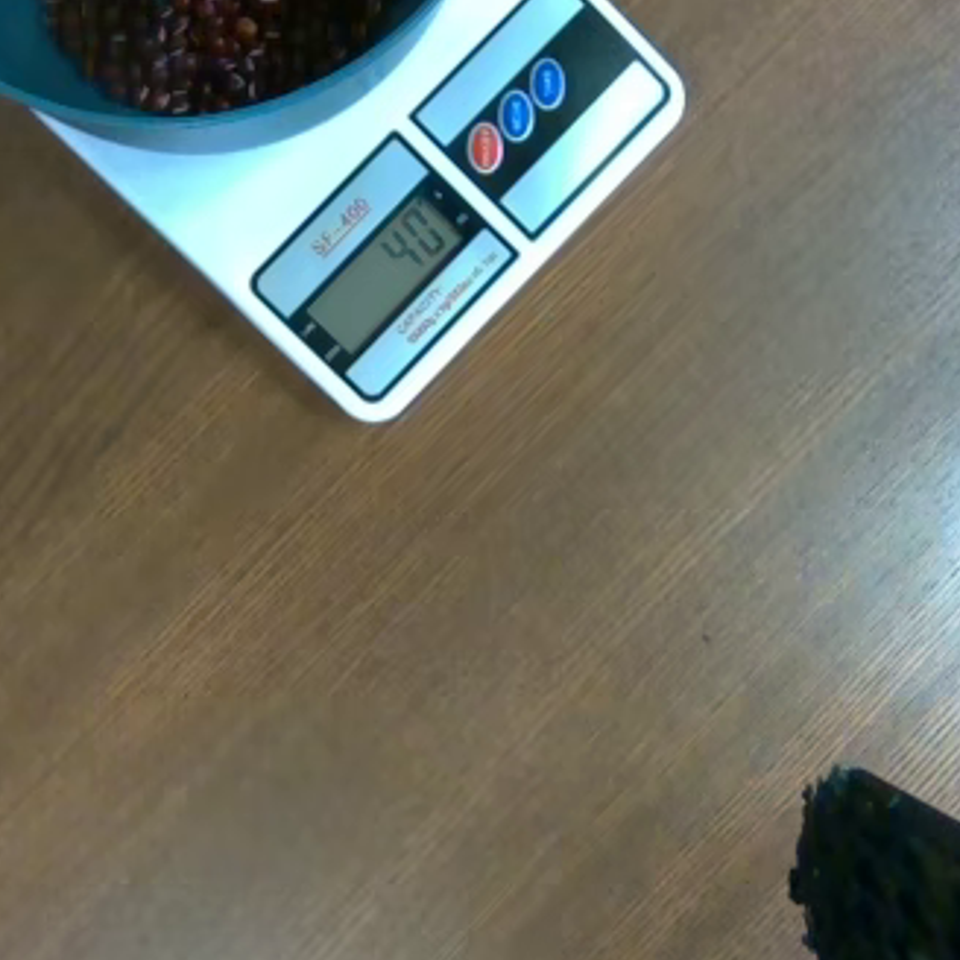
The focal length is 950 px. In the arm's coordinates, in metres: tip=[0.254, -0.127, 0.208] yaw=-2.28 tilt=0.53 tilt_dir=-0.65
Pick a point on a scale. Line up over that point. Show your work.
Scale: pixel (379, 226)
Spot straight below the gripper: (393, 629)
Error right in the image ≈ -0.007 m
Error up in the image ≈ 0.127 m
Image right, in the arm's axes = (cos(yaw), sin(yaw)) = (cos(-2.28), sin(-2.28)) = (-0.651, -0.759)
Image up, in the arm's axes = (-sin(yaw), cos(yaw)) = (0.759, -0.651)
Move = error right · image right + error up · image up = -0.007 · (-0.651, -0.759) + 0.127 · (0.759, -0.651) = (0.101, -0.077) m
Target = tip + move = (0.254, -0.127) + (0.101, -0.077) = (0.355, -0.204) m
Length of the move = √(0.101² + (-0.077)²) = 0.127 m
Lined up before the move (within 0.02 m)? 0.127 ≥ 0.02, so no
